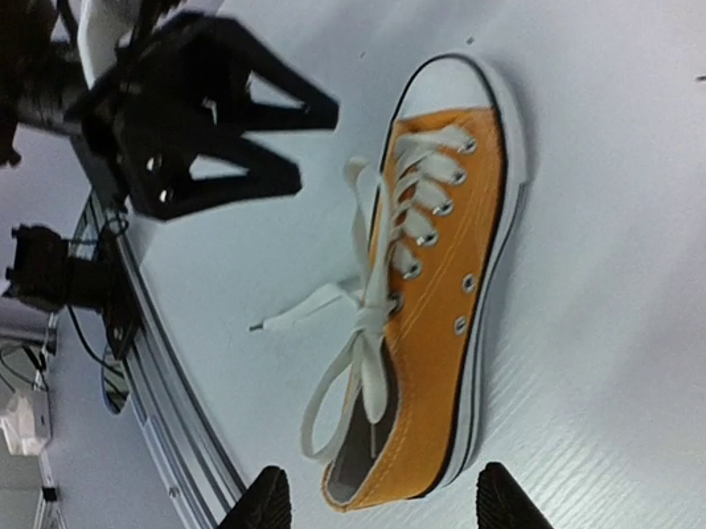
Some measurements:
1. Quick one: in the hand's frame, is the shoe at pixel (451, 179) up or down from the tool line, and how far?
2.5 cm up
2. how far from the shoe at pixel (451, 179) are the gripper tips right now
~14.9 cm
